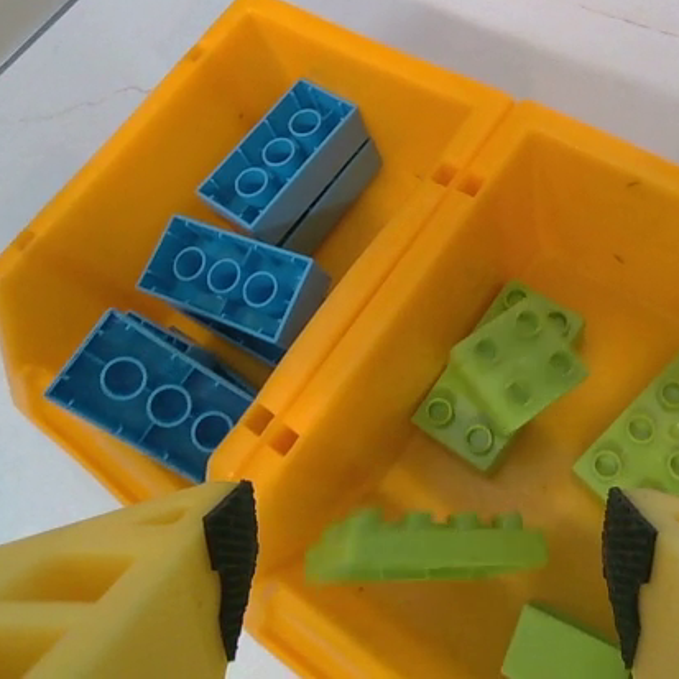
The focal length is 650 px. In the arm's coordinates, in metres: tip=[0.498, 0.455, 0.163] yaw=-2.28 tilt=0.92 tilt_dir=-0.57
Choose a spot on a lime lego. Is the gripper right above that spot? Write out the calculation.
Lime lego: pixel (424, 543)
Going straight down, the gripper lands at: (493, 551)
Offset right in the picture ~ -0.019 m
Offset up in the picture ~ 0.002 m
Picture right, in the arm's axes = (cos(yaw), sin(yaw)) = (cos(-2.28), sin(-2.28)) = (-0.651, -0.759)
Picture up, in the arm's axes = (-sin(yaw), cos(yaw)) = (0.759, -0.651)
Move = offset right * picture right + offset up * picture up = -0.019 * (-0.651, -0.759) + 0.002 * (0.759, -0.651) = (0.014, 0.013) m
Target = tip + move = (0.498, 0.455) + (0.014, 0.013) = (0.512, 0.468) m
Distance to move = sqrt(0.014**2 + 0.013**2) = 0.019 m
Lined up (within 0.02 m)? 0.019 < 0.02, so yes
